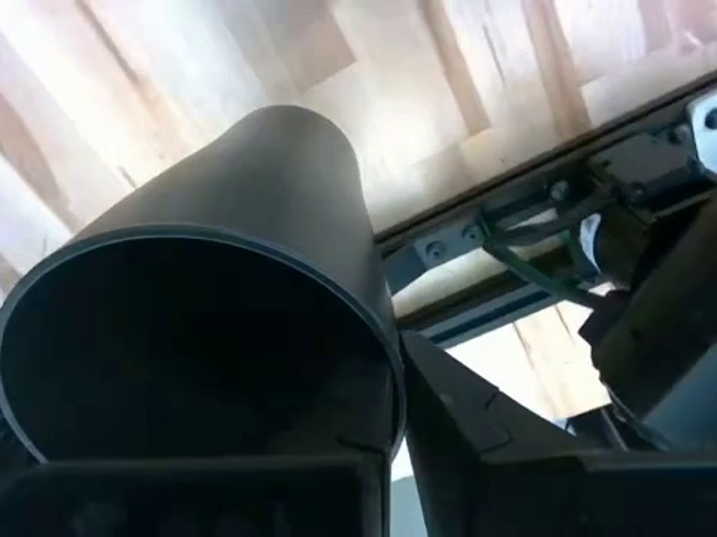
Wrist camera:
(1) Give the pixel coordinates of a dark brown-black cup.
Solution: (206, 322)
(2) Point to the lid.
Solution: No lid in view, so I can't say.
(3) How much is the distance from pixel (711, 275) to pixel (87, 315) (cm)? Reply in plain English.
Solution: Approximately 15.7cm.
